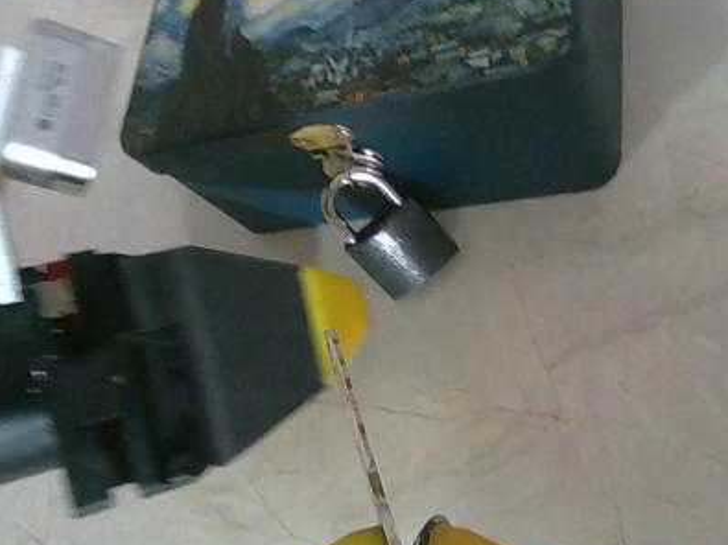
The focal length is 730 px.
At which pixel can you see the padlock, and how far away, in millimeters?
[402,245], 260 millimeters

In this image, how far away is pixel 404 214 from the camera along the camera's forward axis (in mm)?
258

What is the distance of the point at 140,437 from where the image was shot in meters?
0.185

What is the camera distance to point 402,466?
0.251 meters

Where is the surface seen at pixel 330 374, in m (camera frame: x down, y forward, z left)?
(0.030, 0.208, 0.009)

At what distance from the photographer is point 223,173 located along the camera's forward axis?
0.276 meters

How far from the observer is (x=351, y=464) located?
261 mm

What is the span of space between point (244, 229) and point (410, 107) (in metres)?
0.138

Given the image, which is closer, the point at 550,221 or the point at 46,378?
the point at 46,378

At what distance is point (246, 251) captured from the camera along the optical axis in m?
0.329

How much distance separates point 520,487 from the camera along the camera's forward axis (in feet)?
0.749

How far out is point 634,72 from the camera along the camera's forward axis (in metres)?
0.266

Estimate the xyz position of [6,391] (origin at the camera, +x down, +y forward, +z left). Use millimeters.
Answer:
(31, 189, 92)

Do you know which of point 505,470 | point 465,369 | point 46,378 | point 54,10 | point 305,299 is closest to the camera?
point 46,378

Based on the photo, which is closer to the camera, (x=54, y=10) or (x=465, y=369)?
(x=465, y=369)

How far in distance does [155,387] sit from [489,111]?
0.403 ft

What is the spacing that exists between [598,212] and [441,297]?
64 millimetres

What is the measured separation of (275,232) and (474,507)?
0.152 m

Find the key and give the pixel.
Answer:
(360, 431)
